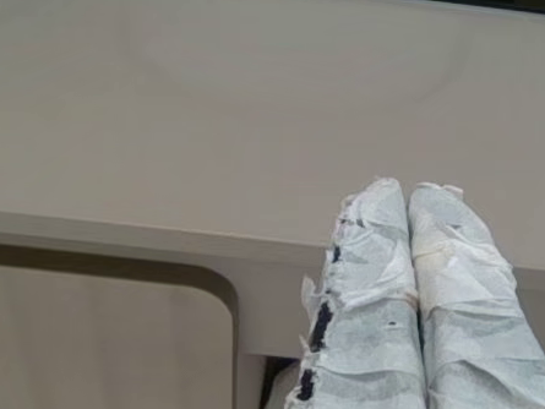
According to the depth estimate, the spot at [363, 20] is 55.7 cm from the camera.
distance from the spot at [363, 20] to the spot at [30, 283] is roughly 28.5 cm
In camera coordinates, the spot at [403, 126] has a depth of 46.6 cm.
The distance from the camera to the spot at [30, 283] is 42.2 cm.
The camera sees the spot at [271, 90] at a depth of 48.7 cm.
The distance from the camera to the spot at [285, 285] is 40.8 cm.
